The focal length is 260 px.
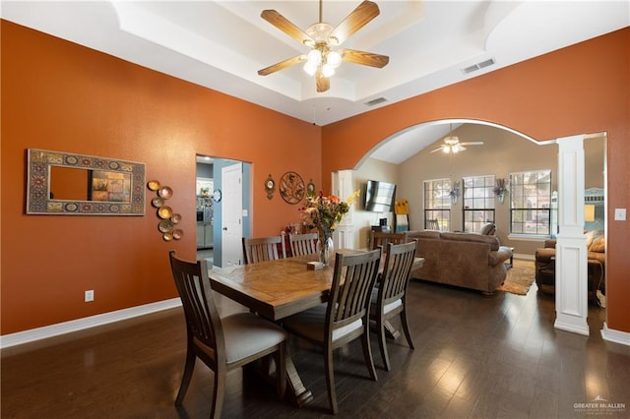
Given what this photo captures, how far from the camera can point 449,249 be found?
417cm

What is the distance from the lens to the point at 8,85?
2.54 m

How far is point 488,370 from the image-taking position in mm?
2109

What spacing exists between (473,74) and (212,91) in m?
3.69

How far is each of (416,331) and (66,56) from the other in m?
4.80

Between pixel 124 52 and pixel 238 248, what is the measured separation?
3.21 metres

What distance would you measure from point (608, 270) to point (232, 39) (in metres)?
4.94

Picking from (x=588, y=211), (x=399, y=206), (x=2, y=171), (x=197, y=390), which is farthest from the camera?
(x=399, y=206)

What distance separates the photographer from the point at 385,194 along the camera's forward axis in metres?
8.22

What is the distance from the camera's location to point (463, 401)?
1767 mm

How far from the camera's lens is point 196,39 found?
318cm

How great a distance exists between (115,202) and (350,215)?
13.1 feet

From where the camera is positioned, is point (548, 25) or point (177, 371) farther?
point (548, 25)

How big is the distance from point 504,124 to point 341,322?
3.29 m

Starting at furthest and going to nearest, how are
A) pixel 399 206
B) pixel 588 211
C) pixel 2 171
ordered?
1. pixel 399 206
2. pixel 588 211
3. pixel 2 171

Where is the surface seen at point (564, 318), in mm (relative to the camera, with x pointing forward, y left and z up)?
(2848, -2722, -1186)

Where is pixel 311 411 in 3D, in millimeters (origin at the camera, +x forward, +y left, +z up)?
(1693, 22, -1312)

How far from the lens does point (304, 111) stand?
4.84 metres

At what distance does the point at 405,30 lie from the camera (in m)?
3.11

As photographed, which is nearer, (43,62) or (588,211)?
(43,62)

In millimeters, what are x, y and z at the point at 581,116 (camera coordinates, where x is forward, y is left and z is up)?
(2816, -2872, 1003)

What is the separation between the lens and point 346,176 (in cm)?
522

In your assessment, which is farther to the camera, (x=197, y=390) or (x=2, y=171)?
(x=2, y=171)
